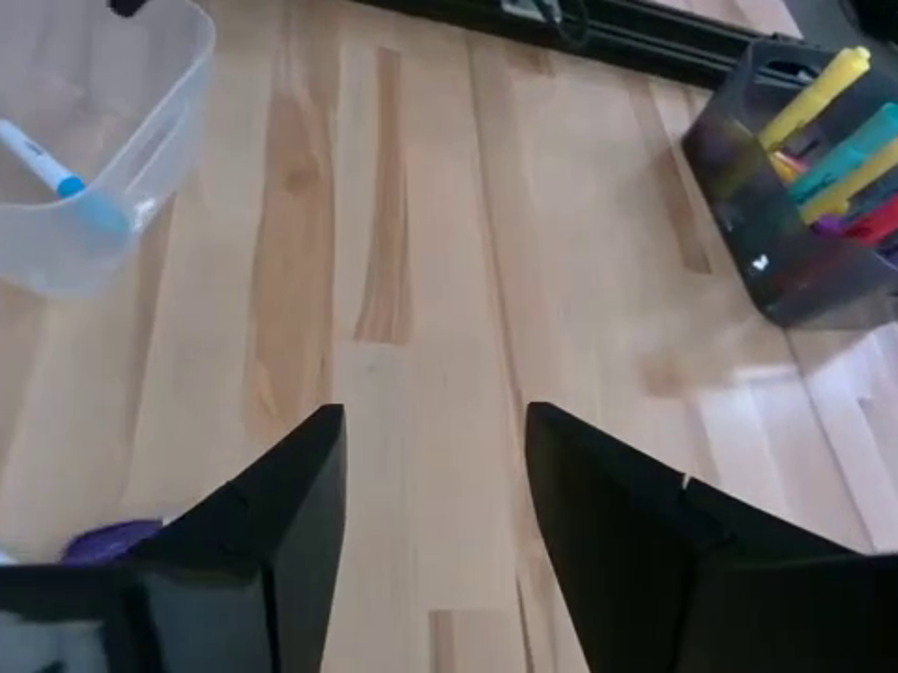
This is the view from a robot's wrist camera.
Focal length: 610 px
Suppose the planner flips the frame vertically. Which side, right or left, holds the blue-capped marker at column 887, row 124? -> right
Fill the blank with left or right so the sentence is correct for the camera view: 'The gripper is not to the ___ of the blue-capped marker at column 887, row 124.' -> right
If the hand sits mid-frame, which side of it, left or right, has more room to spare because of the yellow marker at column 846, row 68? -> left
